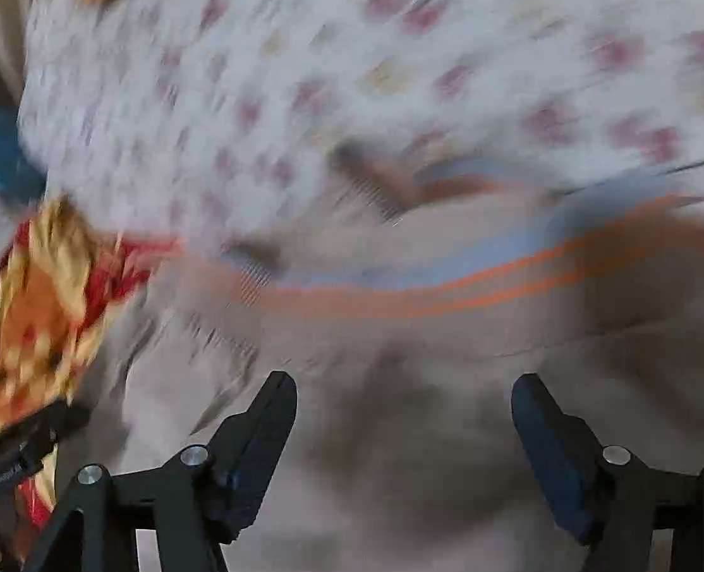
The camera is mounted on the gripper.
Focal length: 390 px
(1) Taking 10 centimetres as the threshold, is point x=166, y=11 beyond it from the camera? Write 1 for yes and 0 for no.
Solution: 1
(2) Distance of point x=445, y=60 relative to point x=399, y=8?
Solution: about 4.8 centimetres
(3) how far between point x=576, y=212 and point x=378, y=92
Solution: about 13.6 centimetres
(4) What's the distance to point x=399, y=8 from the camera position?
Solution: about 19.3 centimetres
